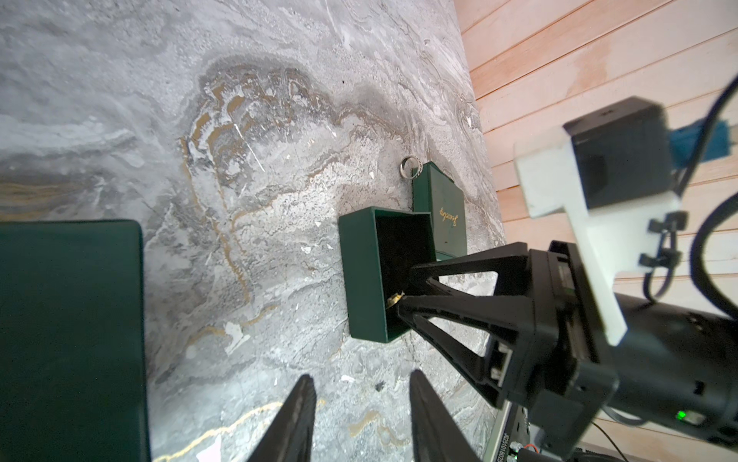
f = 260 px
the small green box @ (x=436, y=195) relative offset (hand frame)	right 7.5 centimetres; up 0.4 centimetres; forward 18.9 centimetres
